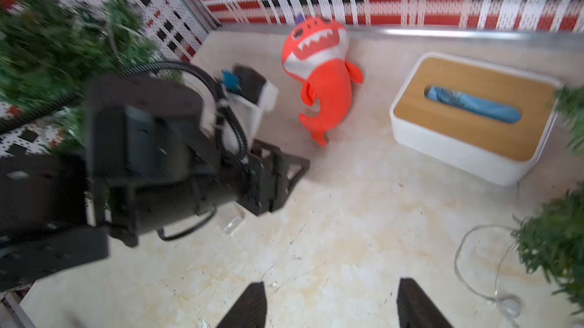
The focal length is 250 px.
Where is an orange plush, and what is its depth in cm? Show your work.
Pixel: (314, 51)
Edges: (307, 19), (338, 123)
Apparent size = √((338 − 307)² + (123 − 19)²) = 109 px
True size ≈ 18.2 cm
Distance from the camera = focal length × true size / apparent size = 250 × 18.2 / 109 = 41.7 cm
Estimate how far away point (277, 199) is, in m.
0.299
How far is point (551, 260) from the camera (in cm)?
15.8
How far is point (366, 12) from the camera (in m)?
0.548
